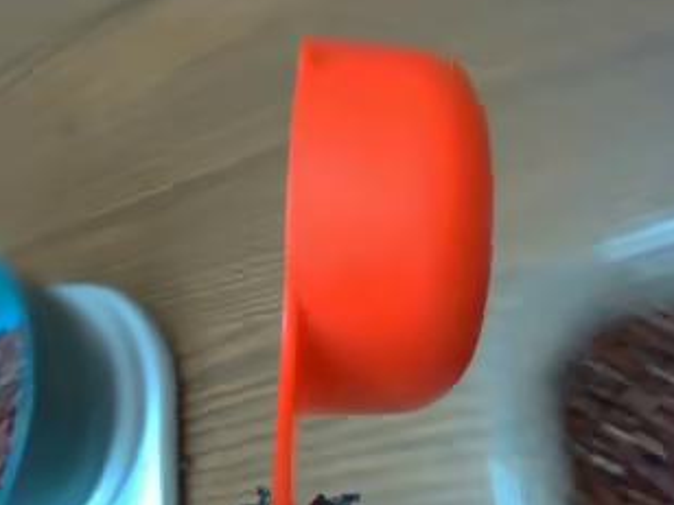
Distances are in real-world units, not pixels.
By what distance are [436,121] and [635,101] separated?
0.24 metres

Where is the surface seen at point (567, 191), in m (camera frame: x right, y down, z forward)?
(0.097, -0.026, 0.305)

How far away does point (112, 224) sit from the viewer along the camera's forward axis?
0.44 meters

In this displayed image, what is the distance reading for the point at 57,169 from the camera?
48.6 centimetres

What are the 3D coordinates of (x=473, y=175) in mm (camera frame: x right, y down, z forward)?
(19, -10, 99)

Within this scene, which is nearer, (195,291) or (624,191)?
(624,191)

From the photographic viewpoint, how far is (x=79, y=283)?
439mm

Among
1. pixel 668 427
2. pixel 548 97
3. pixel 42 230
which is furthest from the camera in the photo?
pixel 42 230

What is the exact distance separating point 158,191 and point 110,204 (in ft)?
0.13

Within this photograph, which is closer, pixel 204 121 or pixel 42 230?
pixel 204 121

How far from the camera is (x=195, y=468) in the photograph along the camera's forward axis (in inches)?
13.94

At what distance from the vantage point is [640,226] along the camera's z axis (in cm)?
28.6

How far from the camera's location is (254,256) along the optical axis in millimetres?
377

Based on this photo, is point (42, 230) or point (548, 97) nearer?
point (548, 97)

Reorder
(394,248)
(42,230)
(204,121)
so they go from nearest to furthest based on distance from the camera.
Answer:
(394,248)
(204,121)
(42,230)

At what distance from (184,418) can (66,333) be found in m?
0.08

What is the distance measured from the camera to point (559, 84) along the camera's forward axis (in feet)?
1.06

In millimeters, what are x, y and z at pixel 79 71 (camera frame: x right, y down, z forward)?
(-184, -130, 507)

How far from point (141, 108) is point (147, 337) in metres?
0.17

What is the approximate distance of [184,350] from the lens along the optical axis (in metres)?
0.38

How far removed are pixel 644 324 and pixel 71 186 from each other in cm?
37.1

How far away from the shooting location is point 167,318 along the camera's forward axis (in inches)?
15.53

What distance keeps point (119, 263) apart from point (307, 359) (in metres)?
0.35
